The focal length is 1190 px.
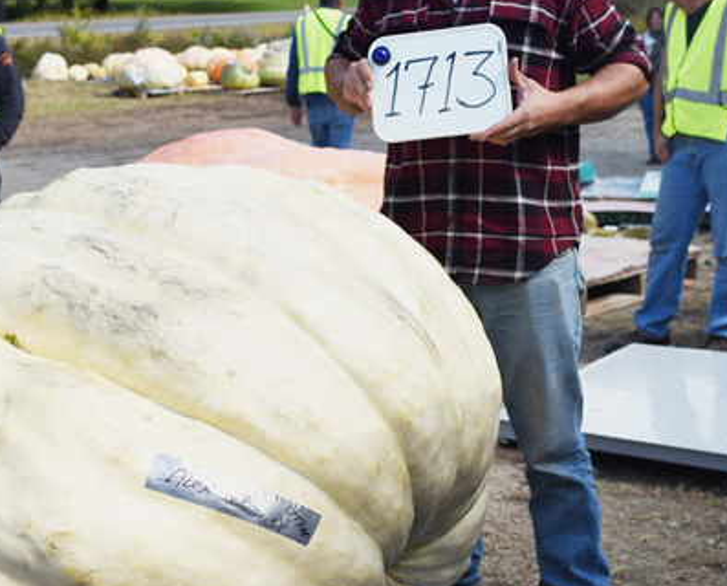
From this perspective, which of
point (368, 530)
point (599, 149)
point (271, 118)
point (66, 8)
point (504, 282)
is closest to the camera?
point (368, 530)

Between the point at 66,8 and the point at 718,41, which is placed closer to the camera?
the point at 718,41

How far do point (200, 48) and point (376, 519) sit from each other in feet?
71.6

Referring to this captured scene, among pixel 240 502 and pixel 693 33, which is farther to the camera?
pixel 693 33

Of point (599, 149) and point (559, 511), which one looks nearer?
point (559, 511)

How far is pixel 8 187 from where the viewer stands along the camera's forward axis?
36.5 ft

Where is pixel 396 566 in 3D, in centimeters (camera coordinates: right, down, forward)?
(7, 57, 250)

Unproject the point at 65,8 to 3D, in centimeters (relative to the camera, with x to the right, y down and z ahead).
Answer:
(-1097, -1049, 4289)

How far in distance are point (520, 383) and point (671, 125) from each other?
3.70m

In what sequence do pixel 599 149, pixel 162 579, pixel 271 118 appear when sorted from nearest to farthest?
pixel 162 579, pixel 599 149, pixel 271 118

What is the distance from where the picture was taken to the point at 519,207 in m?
2.83

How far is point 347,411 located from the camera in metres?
1.95

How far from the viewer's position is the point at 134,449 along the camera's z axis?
1.74 metres

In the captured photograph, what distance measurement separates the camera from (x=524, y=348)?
285 cm

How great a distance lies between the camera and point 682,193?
20.6 ft

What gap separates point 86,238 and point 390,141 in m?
1.03

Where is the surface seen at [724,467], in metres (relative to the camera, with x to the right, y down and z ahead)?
(1.23, 0.60, 4.27)

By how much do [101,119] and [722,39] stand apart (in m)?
12.7

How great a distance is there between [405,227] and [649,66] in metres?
0.68

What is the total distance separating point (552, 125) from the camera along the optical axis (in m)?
2.72

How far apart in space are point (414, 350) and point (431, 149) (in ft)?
3.02

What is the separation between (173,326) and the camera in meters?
1.90

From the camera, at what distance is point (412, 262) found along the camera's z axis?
8.07 feet
